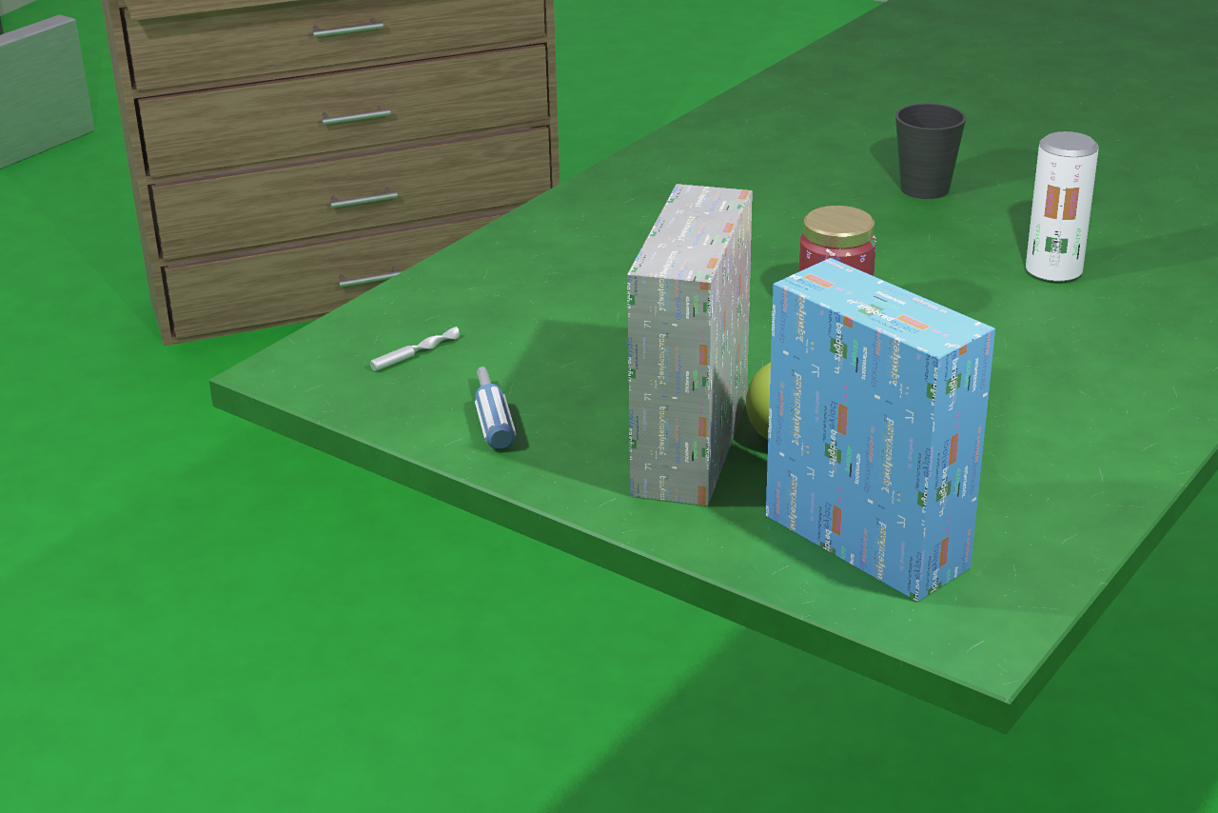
Estimate how far the cup seen at <928, 148> lies from the can seen at <1061, 207> in the physical scene.
(a) 0.33 meters
(b) 0.21 meters
Answer:
(b)
the depth at the can seen at <1061, 207>?
(a) 0.96 meters
(b) 1.67 meters
(c) 0.55 meters
Answer:
(b)
What's the distance from my viewpoint to the cup seen at <928, 148>?
(a) 0.95 meters
(b) 1.85 meters
Answer:
(b)
Could you tell me how far apart the box seen at <688, 343> and point <728, 386> really are?
(a) 0.35 meters
(b) 0.06 meters
(c) 0.11 meters
(d) 0.20 meters
Answer:
(c)
Please give distance of point <1120, 702> from point <639, 466>.
(a) 1.14 meters
(b) 2.01 meters
Answer:
(a)
From the camera's point of view, is the box seen at <688, 343> more than 0.8 meters away?
(a) No
(b) Yes
Answer:
(b)
